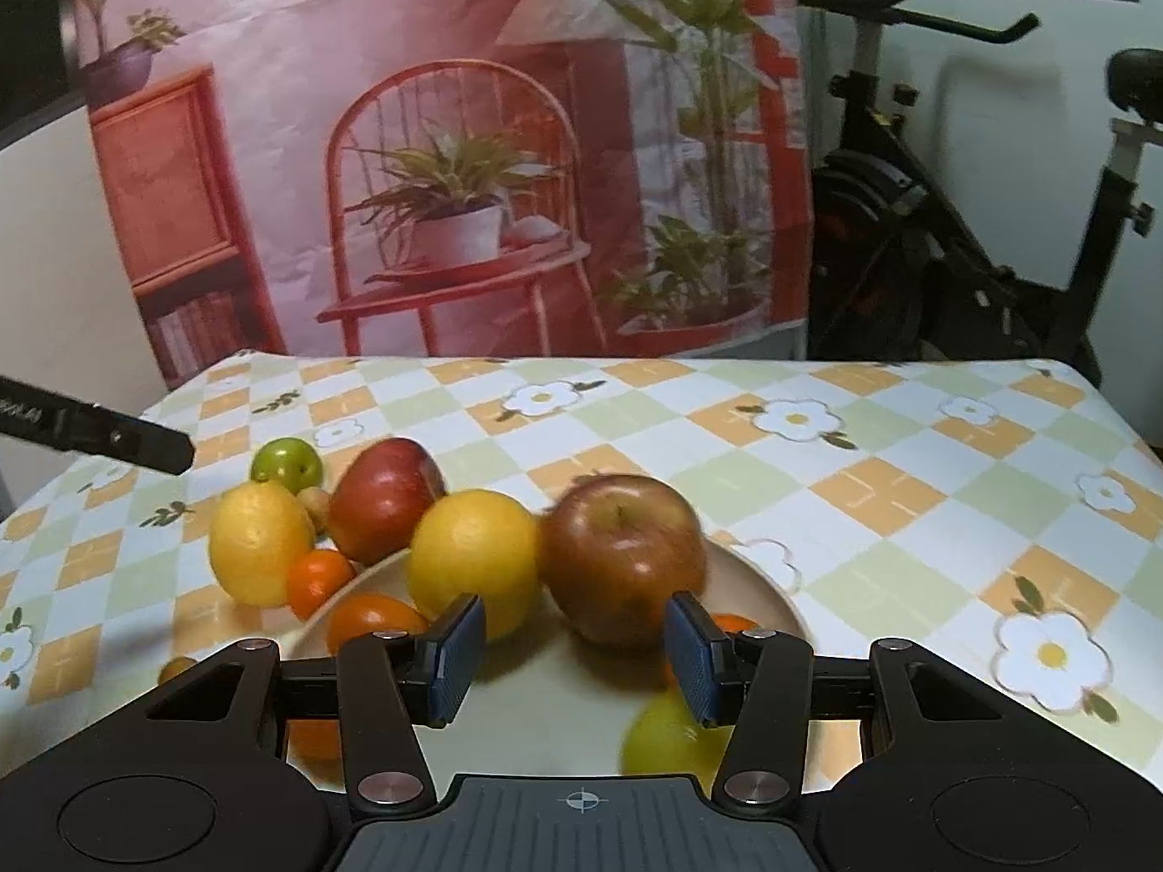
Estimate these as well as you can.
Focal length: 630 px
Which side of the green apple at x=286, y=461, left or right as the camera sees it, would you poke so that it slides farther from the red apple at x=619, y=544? Right.
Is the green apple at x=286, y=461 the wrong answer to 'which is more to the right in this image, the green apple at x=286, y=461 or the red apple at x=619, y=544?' Yes.
